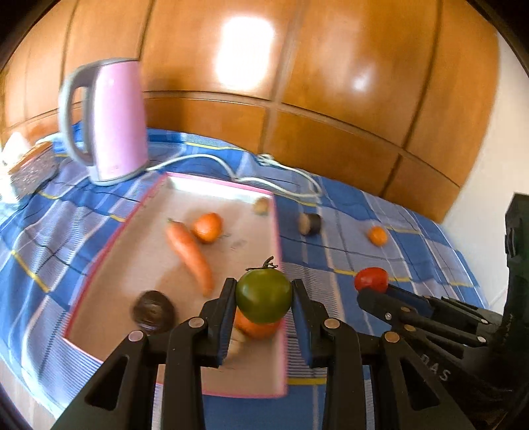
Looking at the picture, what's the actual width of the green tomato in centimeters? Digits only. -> 3.1
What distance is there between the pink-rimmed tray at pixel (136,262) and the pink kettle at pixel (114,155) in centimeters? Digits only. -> 22.3
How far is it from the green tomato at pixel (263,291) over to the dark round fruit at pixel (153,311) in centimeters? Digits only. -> 10.9
